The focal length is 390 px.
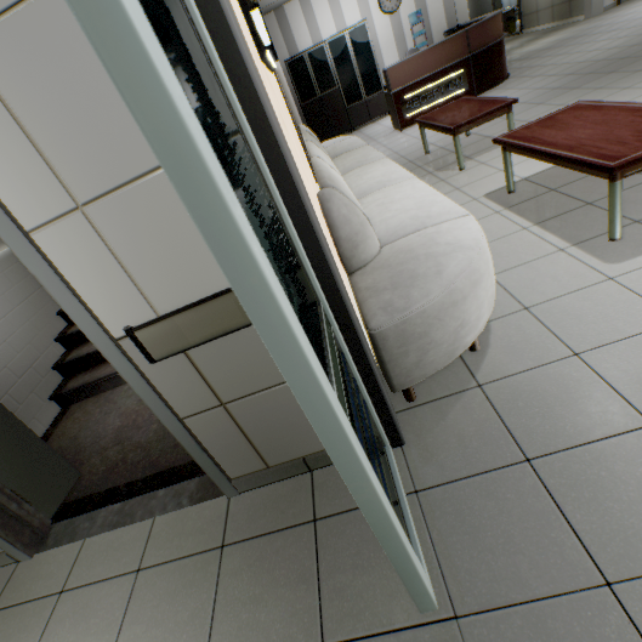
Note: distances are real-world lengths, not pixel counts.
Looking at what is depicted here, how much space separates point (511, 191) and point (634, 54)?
4.66 metres

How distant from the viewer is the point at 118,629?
68.0 inches

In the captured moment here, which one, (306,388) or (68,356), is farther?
(68,356)

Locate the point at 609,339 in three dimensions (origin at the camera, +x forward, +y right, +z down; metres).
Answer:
(2.08, 1.49, 0.10)

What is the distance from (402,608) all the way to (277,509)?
0.76 meters

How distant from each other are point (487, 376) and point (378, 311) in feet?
2.46

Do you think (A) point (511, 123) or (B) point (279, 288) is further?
(A) point (511, 123)

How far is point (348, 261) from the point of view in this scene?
236cm

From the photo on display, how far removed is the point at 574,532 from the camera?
1.43m

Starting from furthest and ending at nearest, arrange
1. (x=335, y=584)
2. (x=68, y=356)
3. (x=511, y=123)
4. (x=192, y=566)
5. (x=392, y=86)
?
(x=392, y=86), (x=511, y=123), (x=68, y=356), (x=192, y=566), (x=335, y=584)

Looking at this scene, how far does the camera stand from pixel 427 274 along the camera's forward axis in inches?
79.9

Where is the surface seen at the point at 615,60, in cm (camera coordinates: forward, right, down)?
(642, 457, -404)

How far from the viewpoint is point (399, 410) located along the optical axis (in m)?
2.19

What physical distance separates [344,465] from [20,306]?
4.33m

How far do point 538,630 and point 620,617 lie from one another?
0.79ft

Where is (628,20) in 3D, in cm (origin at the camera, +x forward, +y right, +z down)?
(857, 632, -619)

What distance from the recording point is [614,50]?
695 centimetres

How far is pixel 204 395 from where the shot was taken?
178 centimetres

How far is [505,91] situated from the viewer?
7.69 m

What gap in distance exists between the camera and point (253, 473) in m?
2.07

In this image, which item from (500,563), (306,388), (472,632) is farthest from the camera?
(500,563)

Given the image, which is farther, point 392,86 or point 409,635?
point 392,86

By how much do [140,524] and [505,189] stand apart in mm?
4292
